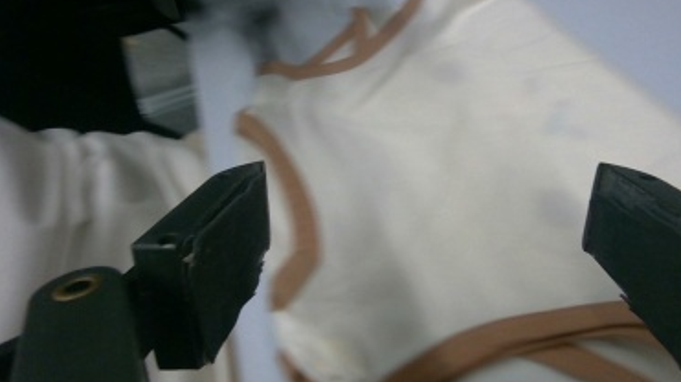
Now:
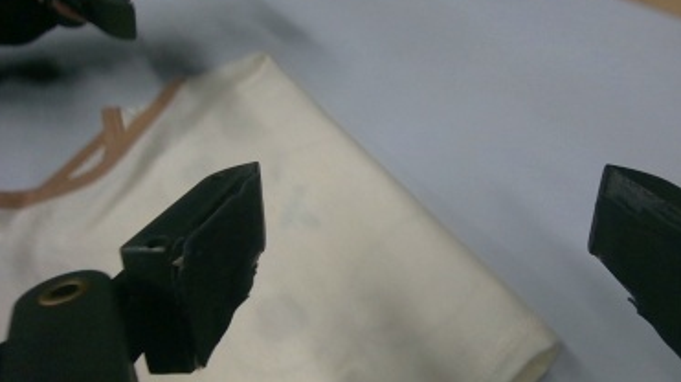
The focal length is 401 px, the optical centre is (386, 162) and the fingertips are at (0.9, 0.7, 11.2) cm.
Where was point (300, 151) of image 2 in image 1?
[553, 70]
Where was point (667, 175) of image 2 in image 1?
out of view
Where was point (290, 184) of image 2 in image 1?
[548, 98]
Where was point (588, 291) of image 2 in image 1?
out of view
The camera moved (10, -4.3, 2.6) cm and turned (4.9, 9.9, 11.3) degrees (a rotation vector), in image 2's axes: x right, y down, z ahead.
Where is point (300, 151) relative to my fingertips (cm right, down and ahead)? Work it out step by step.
In image 1: (553, 70)
Lens distortion: small
Without the rotation = (553, 70) rotated by (-4.9, -9.9, -11.3) degrees = (458, 87)
Parallax in x = 458 − 300 = 158 px
Pixels from centre = 458 − 386 = 72 px
Depth = (focal length × move right − pixels from centre × move ahead) ÷ parallax = (401 × 10 − 72 × 2.6) ÷ 158 = (4010 − 187.2) ÷ 158 = 3822.8 ÷ 158 = 24.2 cm
Right of the camera = (x − centre x) × depth ÷ focal length = (300 − 386) × 24.2 ÷ 401 = -5.2 cm
Down from the camera = (y − centre y) × depth ÷ focal length = (151 − 162) × 24.2 ÷ 401 = -0.7 cm
Offset = (right, down, depth) − fingertips = (-5.2, -0.7, 24.2) − (0.9, 0.7, 11.2) = (-6.1, -1.4, 13.0) cm
Between the fingers? no
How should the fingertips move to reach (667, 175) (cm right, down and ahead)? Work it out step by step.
In image 1: out of view, so can't triangulate
Estimated depth ≈ 20.1 cm
Right of the camera = (x − centre x) × depth ÷ focal length = (667 − 386) × 20.1 ÷ 401 = 14.1 cm
Down from the camera = (y − centre y) × depth ÷ focal length = (175 − 162) × 20.1 ÷ 401 = 0.7 cm
Offset = (right, down, depth) − fingertips = (14.1, 0.7, 20.1) − (0.9, 0.7, 11.2) = (13.2, 0.0, 8.9) cm
Between the fingers? no
